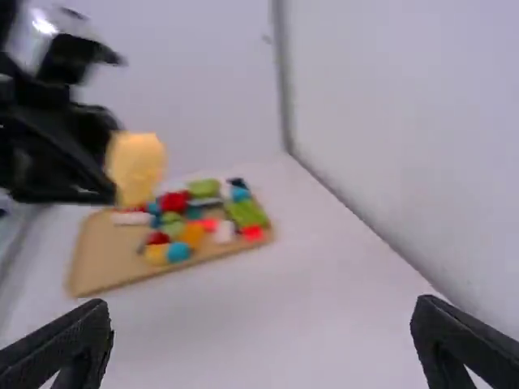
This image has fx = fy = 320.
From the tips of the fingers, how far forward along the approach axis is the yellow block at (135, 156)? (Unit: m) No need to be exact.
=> Something like 0.13 metres.
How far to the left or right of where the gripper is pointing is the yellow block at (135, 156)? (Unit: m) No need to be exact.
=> For the yellow block at (135, 156): 0.08 metres left.
